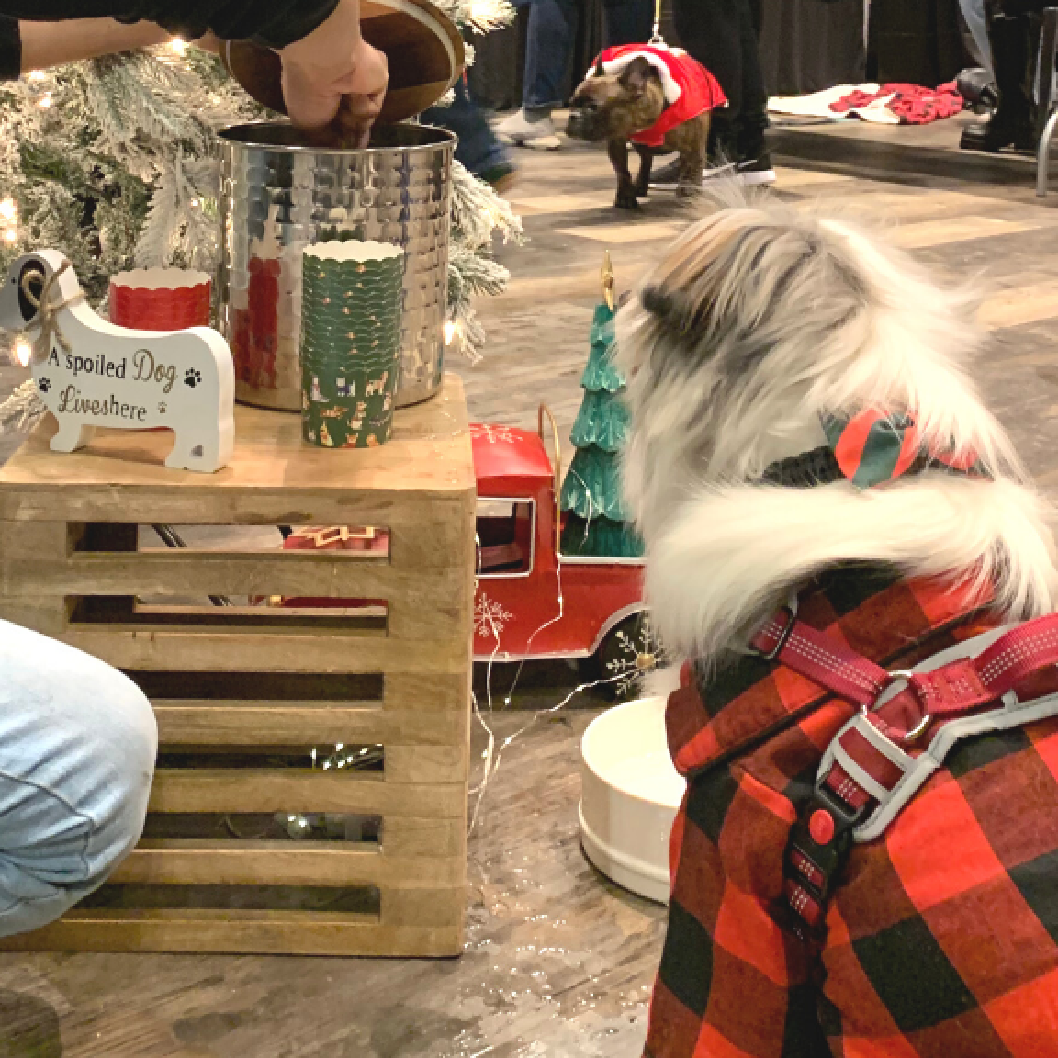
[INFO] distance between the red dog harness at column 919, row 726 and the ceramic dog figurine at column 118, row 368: 0.67 metres
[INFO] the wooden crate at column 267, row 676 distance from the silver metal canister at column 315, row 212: 0.37 metres
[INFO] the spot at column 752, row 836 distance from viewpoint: 1.58 metres
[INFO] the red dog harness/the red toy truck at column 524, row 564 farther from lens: The red toy truck
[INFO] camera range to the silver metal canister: 1.97 metres
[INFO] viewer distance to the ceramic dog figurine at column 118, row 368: 1.89 metres
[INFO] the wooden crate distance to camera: 2.01 metres
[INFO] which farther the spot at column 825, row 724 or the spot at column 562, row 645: The spot at column 562, row 645
